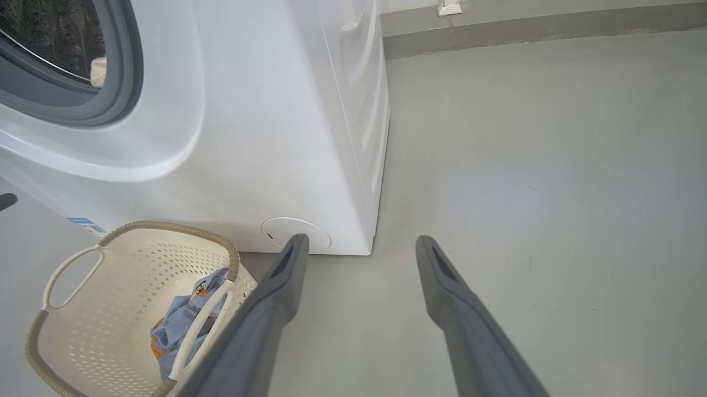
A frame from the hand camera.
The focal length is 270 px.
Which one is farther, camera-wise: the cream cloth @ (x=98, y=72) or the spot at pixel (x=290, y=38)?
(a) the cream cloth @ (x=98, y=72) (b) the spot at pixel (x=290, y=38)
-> (a) the cream cloth @ (x=98, y=72)
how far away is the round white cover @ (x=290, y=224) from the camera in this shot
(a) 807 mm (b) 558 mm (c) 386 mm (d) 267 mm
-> (c) 386 mm
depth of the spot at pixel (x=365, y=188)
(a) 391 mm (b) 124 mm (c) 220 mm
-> (a) 391 mm
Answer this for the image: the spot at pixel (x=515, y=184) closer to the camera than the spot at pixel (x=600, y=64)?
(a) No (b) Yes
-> (b) Yes
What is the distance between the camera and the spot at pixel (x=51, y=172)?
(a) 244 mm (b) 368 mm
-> (b) 368 mm
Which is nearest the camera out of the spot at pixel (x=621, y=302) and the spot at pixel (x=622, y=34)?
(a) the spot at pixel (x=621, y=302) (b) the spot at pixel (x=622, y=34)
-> (a) the spot at pixel (x=621, y=302)
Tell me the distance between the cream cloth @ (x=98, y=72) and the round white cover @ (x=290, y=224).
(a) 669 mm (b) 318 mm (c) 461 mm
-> (b) 318 mm
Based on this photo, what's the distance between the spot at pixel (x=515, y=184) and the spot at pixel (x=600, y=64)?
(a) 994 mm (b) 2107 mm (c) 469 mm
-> (c) 469 mm
